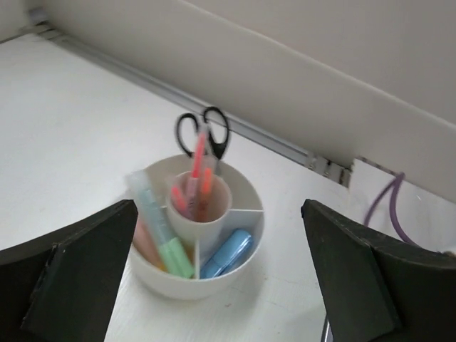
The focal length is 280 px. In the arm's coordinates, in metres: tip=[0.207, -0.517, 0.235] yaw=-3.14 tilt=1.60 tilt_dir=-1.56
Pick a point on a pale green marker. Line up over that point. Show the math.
Pale green marker: pixel (169, 249)
Where the gripper would land: (191, 287)
Offset right in the image ~ -0.023 m
Offset up in the image ~ 0.033 m
Image right, in the arm's axes = (cos(yaw), sin(yaw)) = (cos(-3.14), sin(-3.14)) = (-1.000, -0.002)
Image up, in the arm's axes = (-sin(yaw), cos(yaw)) = (0.002, -1.000)
Move = offset right * image right + offset up * image up = -0.023 * (-1.000, -0.002) + 0.033 * (0.002, -1.000) = (0.023, -0.033) m
Goal = tip + move = (0.207, -0.517) + (0.023, -0.033) = (0.230, -0.550) m
Distance to move = sqrt(0.023**2 + (-0.033)**2) = 0.040 m
Lined up before the move (within 0.02 m)? 0.040 >= 0.02, so no
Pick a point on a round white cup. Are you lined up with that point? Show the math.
Round white cup: pixel (190, 231)
Where the gripper would land: (191, 287)
Offset right in the image ~ -0.007 m
Offset up in the image ~ 0.045 m
Image right, in the arm's axes = (cos(yaw), sin(yaw)) = (cos(-3.14), sin(-3.14)) = (-1.000, -0.002)
Image up, in the arm's axes = (-sin(yaw), cos(yaw)) = (0.002, -1.000)
Move = offset right * image right + offset up * image up = -0.007 * (-1.000, -0.002) + 0.045 * (0.002, -1.000) = (0.007, -0.045) m
Goal = tip + move = (0.207, -0.517) + (0.007, -0.045) = (0.214, -0.562) m
Distance to move = sqrt(0.007**2 + (-0.045)**2) = 0.046 m
Lined up (within 0.02 m)? 0.046 >= 0.02, so no
